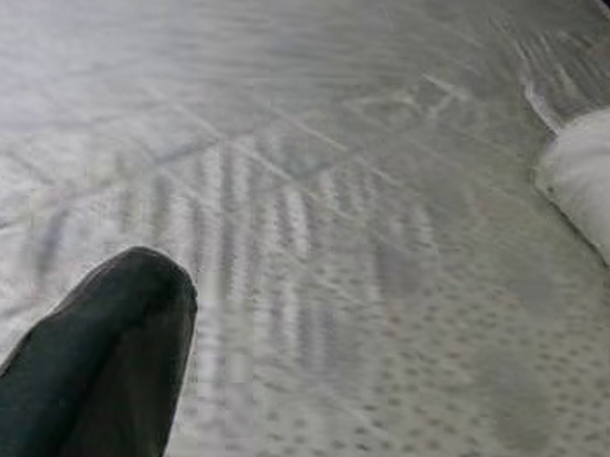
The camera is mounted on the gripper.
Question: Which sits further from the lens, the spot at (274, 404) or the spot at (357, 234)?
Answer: spot at (357, 234)

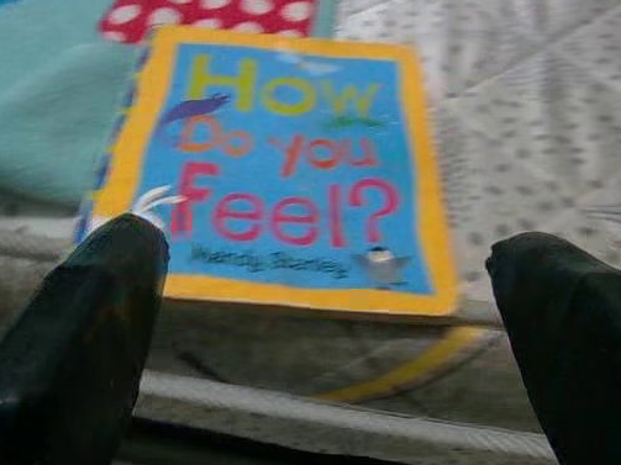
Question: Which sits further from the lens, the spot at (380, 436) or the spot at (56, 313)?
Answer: spot at (380, 436)

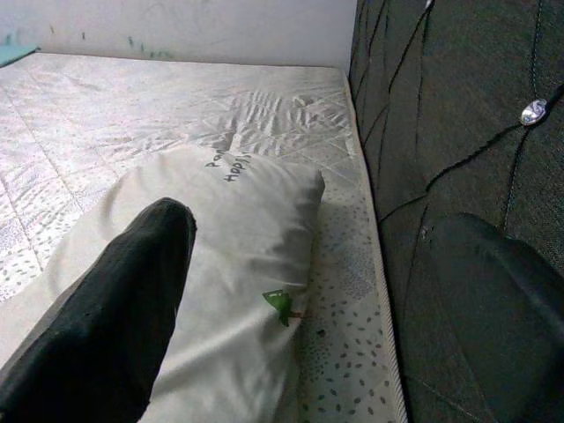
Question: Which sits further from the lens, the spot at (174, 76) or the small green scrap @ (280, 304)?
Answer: spot at (174, 76)

